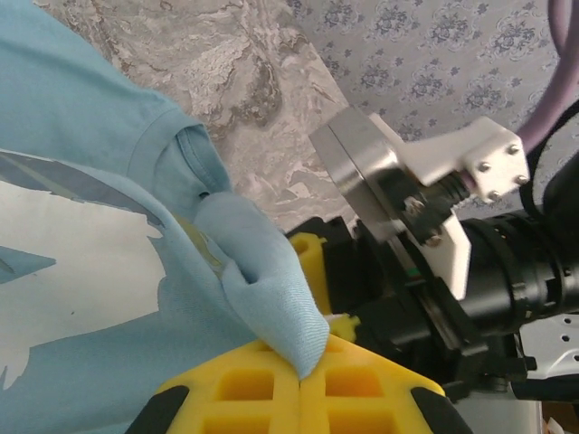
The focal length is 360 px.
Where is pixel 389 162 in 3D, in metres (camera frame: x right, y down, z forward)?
(0.030, -0.018, 0.113)

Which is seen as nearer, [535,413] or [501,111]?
[501,111]

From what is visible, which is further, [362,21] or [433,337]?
[362,21]

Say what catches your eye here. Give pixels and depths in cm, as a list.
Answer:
- dull metal disc (357, 161): 11.5 cm

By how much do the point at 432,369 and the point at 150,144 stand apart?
226 mm

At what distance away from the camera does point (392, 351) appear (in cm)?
13.5

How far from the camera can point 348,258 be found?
0.189 m

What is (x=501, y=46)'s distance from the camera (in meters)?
0.497

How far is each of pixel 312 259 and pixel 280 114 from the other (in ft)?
0.954

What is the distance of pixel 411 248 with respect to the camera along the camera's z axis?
0.537ft

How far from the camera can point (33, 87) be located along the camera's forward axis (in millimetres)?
234

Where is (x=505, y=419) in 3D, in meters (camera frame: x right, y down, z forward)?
(0.391, 0.373, 0.649)

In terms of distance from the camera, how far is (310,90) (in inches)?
19.56

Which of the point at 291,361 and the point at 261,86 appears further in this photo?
the point at 261,86

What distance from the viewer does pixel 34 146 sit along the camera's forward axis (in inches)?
8.93

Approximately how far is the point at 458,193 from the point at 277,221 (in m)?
0.271

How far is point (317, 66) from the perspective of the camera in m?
0.530

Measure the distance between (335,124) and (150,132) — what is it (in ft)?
0.574
